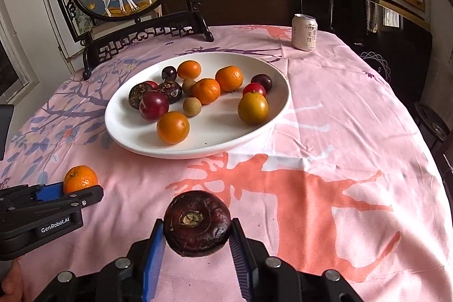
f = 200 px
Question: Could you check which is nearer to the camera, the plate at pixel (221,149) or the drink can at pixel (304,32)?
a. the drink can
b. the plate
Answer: b

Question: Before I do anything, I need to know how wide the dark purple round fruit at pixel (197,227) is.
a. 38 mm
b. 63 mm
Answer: a

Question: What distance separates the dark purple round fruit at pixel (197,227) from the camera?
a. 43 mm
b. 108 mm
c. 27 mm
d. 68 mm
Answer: b

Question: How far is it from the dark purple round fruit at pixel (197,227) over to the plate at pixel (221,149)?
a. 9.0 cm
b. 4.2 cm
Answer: a

